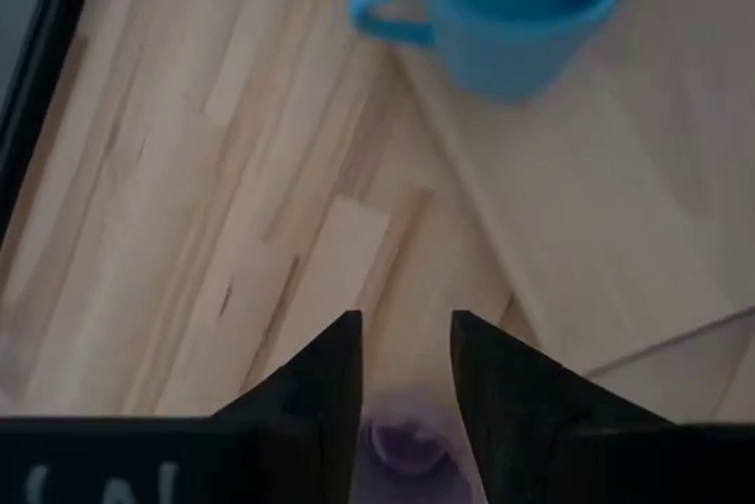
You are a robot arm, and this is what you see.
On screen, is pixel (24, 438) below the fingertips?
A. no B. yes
B

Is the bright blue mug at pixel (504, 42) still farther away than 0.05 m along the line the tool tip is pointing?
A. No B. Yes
B

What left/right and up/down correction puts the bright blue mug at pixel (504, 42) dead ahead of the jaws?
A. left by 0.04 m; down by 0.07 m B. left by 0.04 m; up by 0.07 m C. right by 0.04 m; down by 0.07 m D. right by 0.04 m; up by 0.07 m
D

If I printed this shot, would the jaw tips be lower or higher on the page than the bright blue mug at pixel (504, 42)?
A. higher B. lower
B

